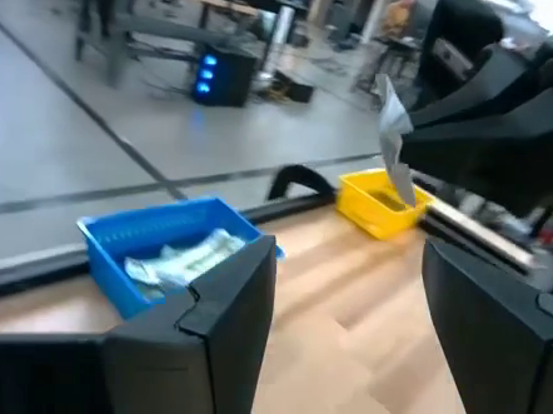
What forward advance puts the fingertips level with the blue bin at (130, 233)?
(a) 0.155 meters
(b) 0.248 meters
(b) 0.248 meters
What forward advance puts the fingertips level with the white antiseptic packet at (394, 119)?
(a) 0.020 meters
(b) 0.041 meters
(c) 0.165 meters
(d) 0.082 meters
(d) 0.082 meters
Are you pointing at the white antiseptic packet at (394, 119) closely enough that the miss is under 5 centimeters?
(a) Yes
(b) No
(a) Yes
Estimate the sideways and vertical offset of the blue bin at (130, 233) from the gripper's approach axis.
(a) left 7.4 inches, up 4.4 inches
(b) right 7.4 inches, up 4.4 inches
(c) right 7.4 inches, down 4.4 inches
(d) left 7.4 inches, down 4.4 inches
(d) left 7.4 inches, down 4.4 inches
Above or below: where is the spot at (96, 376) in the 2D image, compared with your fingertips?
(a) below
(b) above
(a) below
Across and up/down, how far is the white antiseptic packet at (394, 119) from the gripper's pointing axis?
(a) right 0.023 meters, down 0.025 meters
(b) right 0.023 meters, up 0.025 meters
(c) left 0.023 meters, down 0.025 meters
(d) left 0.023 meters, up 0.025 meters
(b) right 0.023 meters, up 0.025 meters
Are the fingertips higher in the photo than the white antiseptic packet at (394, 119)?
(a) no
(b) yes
(a) no
